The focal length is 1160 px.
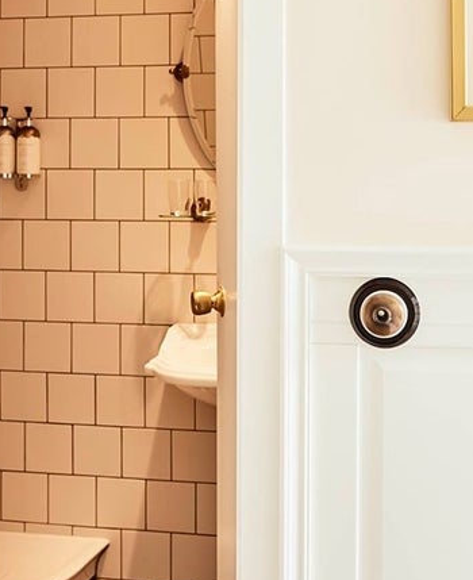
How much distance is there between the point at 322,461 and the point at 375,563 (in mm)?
187

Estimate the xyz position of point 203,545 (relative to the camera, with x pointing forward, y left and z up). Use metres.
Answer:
(3.71, 0.11, -0.81)

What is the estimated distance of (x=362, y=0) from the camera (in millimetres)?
1893

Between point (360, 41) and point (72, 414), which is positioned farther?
point (72, 414)

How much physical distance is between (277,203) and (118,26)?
1911mm

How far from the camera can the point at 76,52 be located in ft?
12.1

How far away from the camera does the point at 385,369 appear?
1919mm

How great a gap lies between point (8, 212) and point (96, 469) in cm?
89

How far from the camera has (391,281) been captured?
1.89m

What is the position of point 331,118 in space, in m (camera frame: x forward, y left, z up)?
(1.91, -0.16, 0.28)

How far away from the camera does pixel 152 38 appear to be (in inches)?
143

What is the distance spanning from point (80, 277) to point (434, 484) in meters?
2.04

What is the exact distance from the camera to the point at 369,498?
1938 millimetres

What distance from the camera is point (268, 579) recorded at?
76.9 inches

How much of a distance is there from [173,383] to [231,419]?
1197 millimetres

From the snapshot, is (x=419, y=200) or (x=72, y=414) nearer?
(x=419, y=200)

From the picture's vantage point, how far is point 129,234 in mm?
3687

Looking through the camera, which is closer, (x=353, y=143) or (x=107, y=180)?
(x=353, y=143)

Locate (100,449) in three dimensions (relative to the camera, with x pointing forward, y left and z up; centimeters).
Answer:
(377, 44, -52)

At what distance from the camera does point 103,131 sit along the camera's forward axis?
3681 mm

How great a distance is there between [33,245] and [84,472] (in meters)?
0.76
